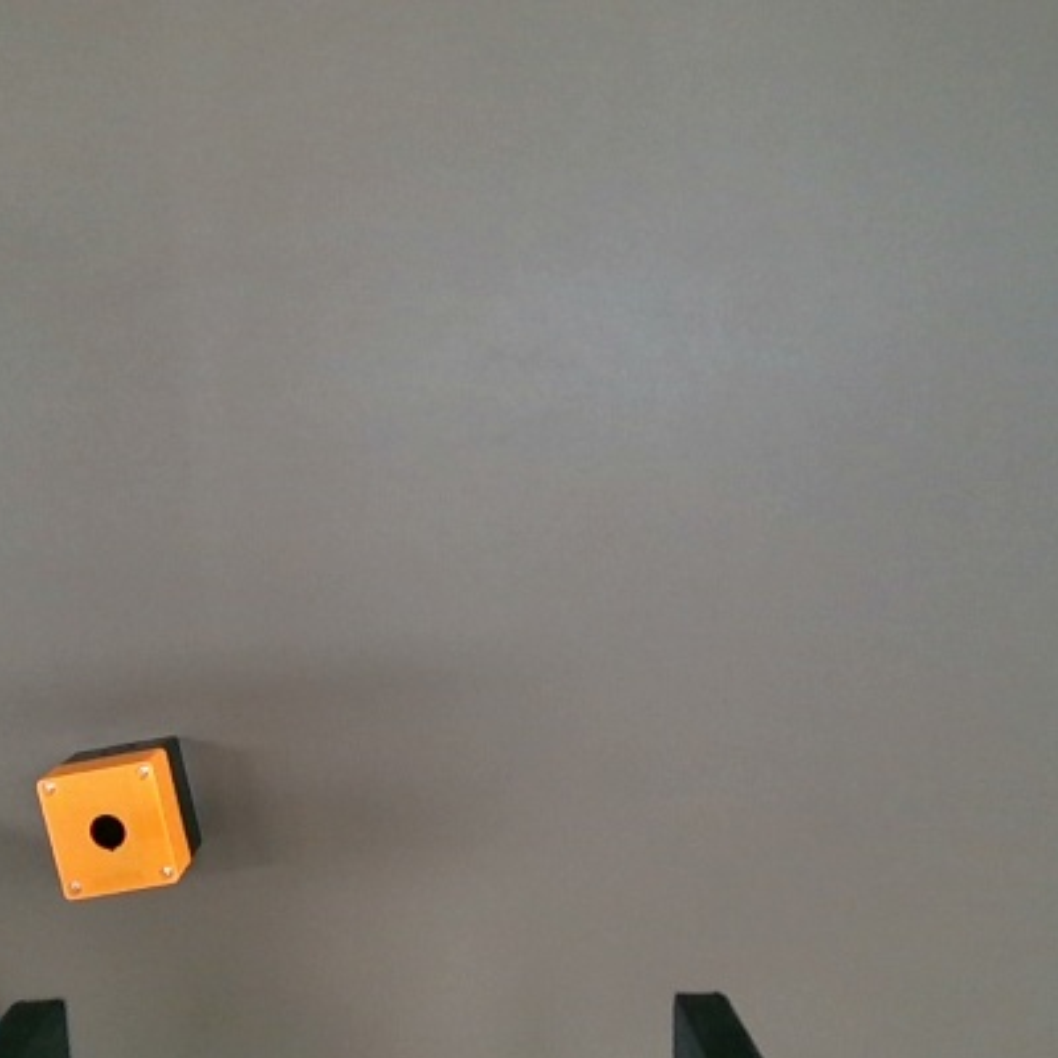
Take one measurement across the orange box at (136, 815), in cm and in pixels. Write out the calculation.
Physical size ≈ 8.6 cm
Edges: (48, 833), (191, 805)
Size in pixels = √((191 - 48)² + (833 - 805)²) = 146 px
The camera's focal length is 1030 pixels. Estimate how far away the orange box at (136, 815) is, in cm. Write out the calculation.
Distance = focal length × physical size / size in pixels = 1030 × 8.6 / 146 = 60.7 cm
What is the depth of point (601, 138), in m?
0.606
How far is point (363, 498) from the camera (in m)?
0.644
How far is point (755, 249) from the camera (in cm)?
61.5
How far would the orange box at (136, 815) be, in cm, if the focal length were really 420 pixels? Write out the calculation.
Distance = focal length × physical size / size in pixels = 420 × 8.6 / 146 = 24.7 cm
